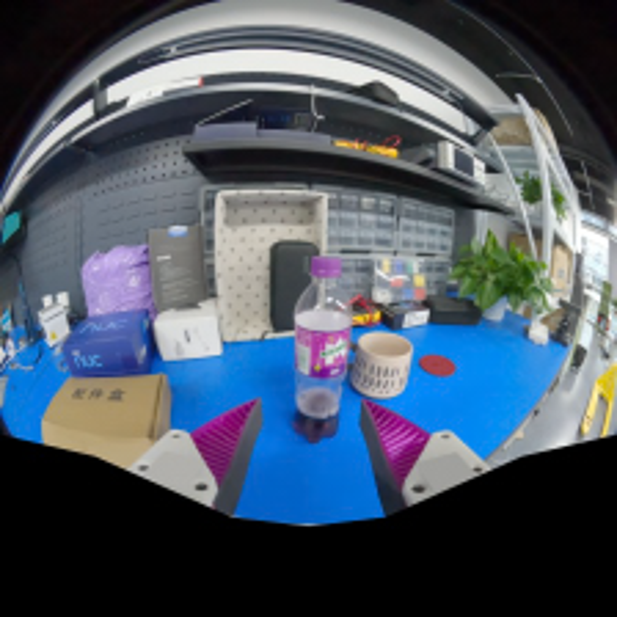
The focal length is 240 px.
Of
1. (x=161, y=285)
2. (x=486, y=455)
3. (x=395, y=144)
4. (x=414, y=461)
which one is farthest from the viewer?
(x=395, y=144)

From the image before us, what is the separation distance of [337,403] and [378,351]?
178 mm

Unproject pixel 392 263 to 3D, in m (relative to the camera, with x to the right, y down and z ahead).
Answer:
(0.247, -0.132, 0.679)

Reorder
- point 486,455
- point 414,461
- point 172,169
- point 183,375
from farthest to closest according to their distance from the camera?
point 172,169 → point 183,375 → point 486,455 → point 414,461

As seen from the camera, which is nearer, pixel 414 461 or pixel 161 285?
pixel 414 461

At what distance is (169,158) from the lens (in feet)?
1.85

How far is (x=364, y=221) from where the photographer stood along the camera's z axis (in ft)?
2.15

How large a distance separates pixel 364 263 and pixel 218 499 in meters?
0.70

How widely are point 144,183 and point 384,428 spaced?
874mm

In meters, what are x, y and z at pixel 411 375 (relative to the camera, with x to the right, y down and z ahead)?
(0.206, 0.137, 0.440)

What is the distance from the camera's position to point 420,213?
69.7cm

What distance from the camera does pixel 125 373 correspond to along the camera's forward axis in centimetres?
34.7

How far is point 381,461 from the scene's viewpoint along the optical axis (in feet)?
0.29

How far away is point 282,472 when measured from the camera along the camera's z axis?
0.25 metres

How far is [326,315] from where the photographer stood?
23.4 centimetres

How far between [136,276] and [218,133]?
1.269ft

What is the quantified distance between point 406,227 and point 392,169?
8.62 inches

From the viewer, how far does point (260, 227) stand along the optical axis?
56.3cm

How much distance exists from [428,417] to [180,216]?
828 mm

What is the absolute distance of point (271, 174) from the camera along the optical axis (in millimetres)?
687

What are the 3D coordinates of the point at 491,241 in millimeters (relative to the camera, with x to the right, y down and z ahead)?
(643, -235, 641)

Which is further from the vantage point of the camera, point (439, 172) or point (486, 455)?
point (439, 172)
